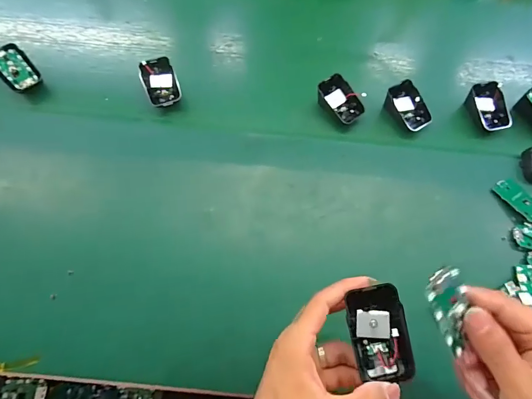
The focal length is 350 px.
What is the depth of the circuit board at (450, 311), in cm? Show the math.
Edges: (435, 271), (461, 355)
True span ~ 6.0 cm
Apparent span = sqrt((461 - 435)**2 + (355 - 271)**2) = 88 px
Distance from the camera = focal length * true span / apparent span = 350 * 6.0 / 88 = 23.9 cm
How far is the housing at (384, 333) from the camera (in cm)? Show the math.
Edges: (372, 284), (391, 382)
True span ~ 7.9 cm
Apparent span = sqrt((391 - 372)**2 + (382 - 284)**2) = 100 px
Distance from the camera = focal length * true span / apparent span = 350 * 7.9 / 100 = 27.6 cm
